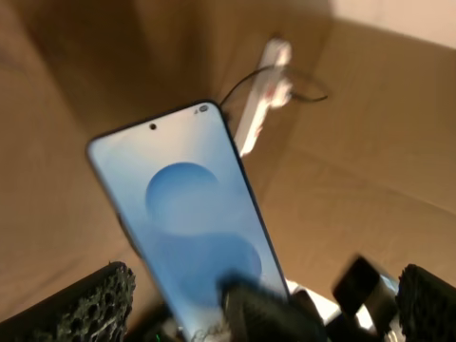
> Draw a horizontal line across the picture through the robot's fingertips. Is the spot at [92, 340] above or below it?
below
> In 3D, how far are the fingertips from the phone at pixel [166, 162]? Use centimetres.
10.1
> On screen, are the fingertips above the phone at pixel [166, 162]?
no
